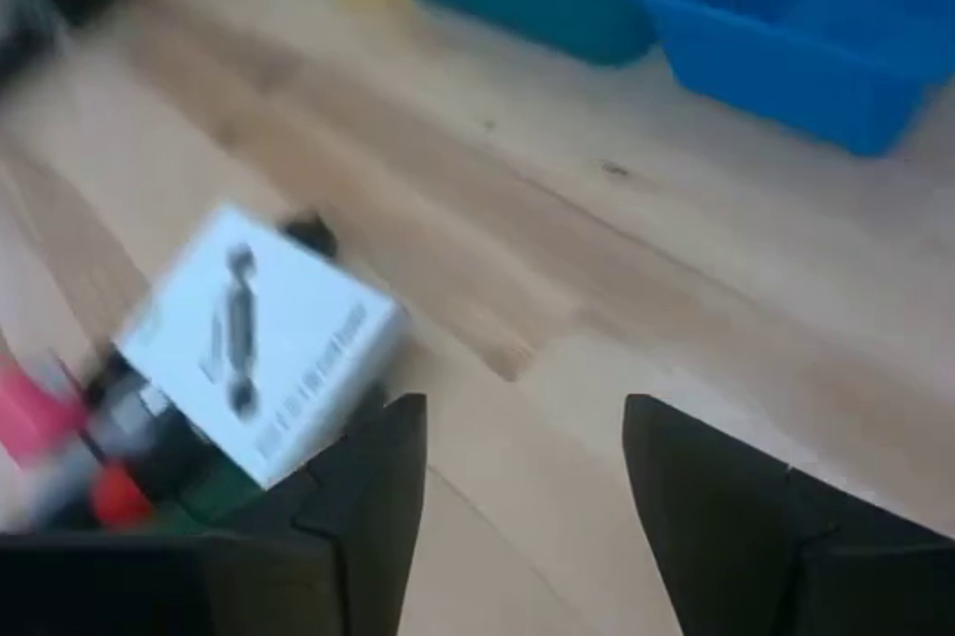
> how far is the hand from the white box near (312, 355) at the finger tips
0.142 metres
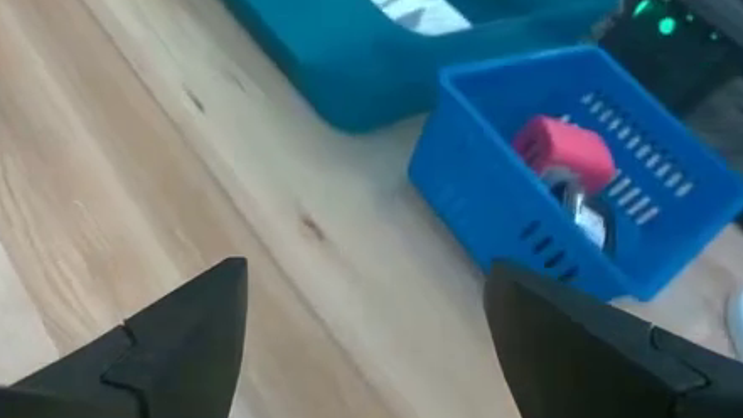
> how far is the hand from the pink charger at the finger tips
0.202 metres
